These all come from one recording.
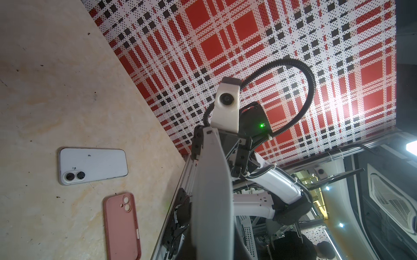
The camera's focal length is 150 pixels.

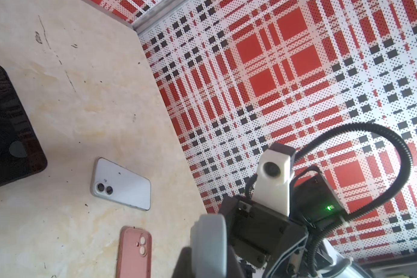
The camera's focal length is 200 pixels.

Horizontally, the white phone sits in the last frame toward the left.
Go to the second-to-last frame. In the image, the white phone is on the left.
